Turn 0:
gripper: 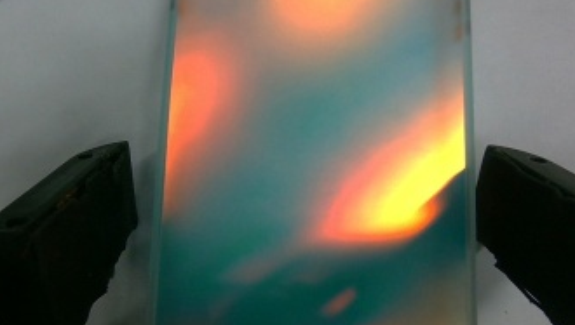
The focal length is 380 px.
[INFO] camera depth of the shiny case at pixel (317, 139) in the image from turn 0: 9.5 centimeters
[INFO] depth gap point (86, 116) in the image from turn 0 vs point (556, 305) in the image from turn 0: 3.0 centimeters
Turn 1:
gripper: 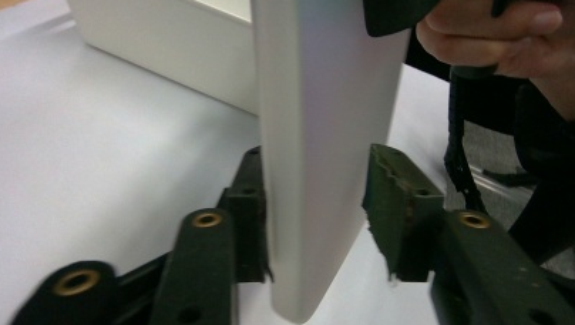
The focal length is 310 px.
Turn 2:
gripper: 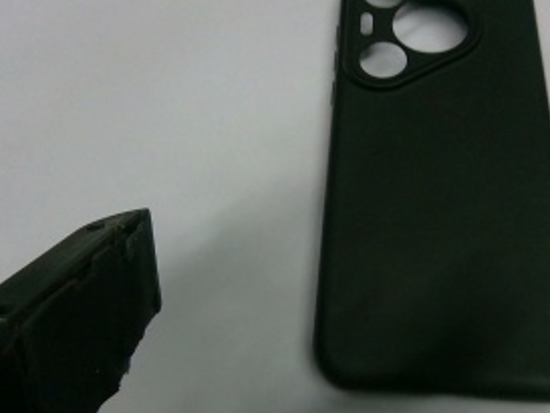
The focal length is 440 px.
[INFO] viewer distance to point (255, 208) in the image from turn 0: 8.5 centimeters
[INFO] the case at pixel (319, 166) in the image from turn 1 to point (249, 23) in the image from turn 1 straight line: 17.5 centimeters
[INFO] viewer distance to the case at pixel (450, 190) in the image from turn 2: 13.7 centimeters
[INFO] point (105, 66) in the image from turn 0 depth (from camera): 9.8 centimeters
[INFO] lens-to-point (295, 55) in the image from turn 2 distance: 18.1 centimeters
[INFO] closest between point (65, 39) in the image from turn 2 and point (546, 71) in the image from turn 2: point (546, 71) in the image from turn 2
